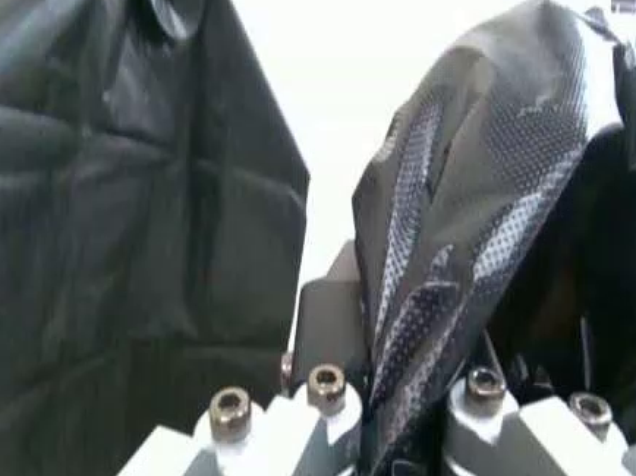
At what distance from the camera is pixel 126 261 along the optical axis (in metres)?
0.356

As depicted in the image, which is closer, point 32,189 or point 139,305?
point 32,189

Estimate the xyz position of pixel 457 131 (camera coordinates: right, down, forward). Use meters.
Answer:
(0.031, -0.018, 0.107)

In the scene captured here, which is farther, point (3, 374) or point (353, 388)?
point (3, 374)

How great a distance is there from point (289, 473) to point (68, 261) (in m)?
0.282

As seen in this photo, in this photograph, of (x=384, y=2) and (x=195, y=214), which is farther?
(x=384, y=2)

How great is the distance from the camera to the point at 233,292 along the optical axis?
0.416m

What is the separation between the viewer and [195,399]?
1.334 ft

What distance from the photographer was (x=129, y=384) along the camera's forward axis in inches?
14.71

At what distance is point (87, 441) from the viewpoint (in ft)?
1.115

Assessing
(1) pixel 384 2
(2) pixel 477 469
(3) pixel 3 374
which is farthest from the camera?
(1) pixel 384 2

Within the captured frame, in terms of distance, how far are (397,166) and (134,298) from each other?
0.303 m

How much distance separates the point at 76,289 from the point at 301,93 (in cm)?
28.7

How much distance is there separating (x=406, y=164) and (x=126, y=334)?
0.311 meters

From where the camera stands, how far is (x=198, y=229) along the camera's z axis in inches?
15.70

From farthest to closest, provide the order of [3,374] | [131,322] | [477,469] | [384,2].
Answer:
[384,2], [131,322], [3,374], [477,469]

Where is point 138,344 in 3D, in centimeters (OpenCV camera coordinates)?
(-14.1, 6.4, 37.6)

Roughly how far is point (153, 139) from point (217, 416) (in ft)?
0.992

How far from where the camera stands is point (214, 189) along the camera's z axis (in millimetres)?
401

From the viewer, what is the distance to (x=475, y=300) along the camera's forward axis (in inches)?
3.63

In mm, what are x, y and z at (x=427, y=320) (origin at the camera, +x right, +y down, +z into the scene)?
(22, 12, 93)

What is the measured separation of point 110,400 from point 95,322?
2.03 inches

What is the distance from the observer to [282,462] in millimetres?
73
